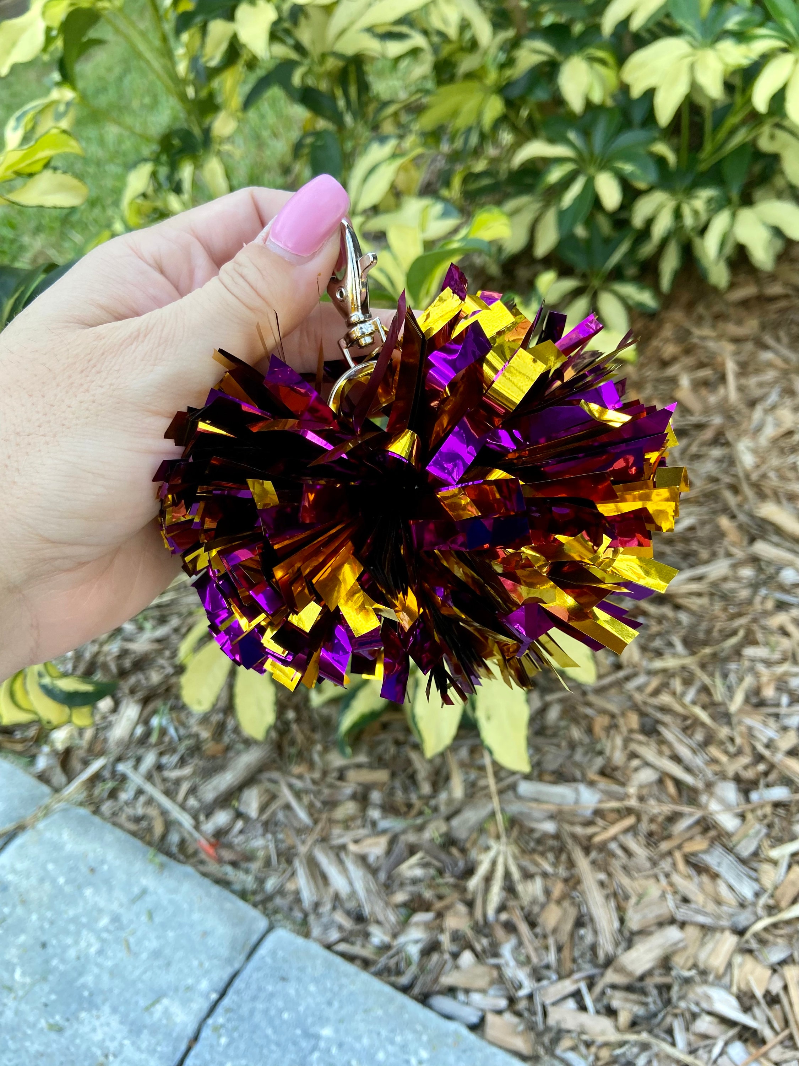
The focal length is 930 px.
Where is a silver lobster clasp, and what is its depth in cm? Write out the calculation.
Pixel: (354, 294)
Opposite edges: (345, 220), (354, 366)
Span in the image = sqrt((354 - 345)^2 + (366 - 220)^2) = 146 px
True span: about 3.8 cm
Depth = focal length * true span / span in the image = 930 * 3.8 / 146 = 24.2 cm
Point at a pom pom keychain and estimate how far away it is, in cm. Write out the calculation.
Pixel: (423, 499)
Opposite edges: (163, 525), (683, 469)
Span in the image = sqrt((683 - 163)^2 + (525 - 469)^2) = 523 px
True span: about 11.9 cm
Depth = focal length * true span / span in the image = 930 * 11.9 / 523 = 21.2 cm
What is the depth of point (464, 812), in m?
0.350
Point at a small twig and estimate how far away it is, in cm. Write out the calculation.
Pixel: (169, 809)
Opposite edges: (117, 762), (218, 860)
Span in the image = sqrt((218 - 117)^2 + (860 - 762)^2) = 141 px
True span: about 5.4 cm
Depth = focal length * true span / span in the image = 930 * 5.4 / 141 = 35.6 cm
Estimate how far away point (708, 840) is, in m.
0.336
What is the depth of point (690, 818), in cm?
34.2
